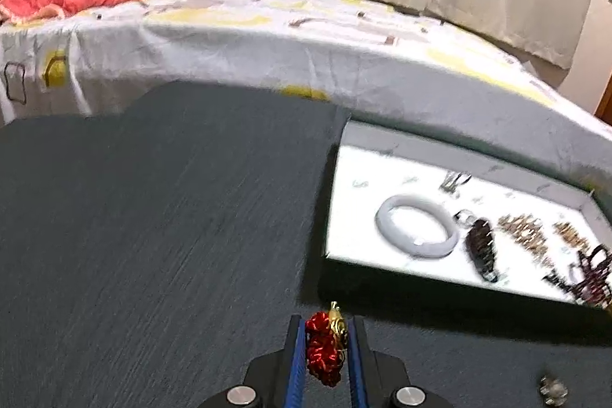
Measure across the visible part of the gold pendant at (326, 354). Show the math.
Real span ≈ 2.6 cm
Edges: (326, 310), (326, 385)
Span in the image = 385 − 310 = 75 px
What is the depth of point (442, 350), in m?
0.203
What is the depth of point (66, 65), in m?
0.523
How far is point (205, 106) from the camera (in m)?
0.410
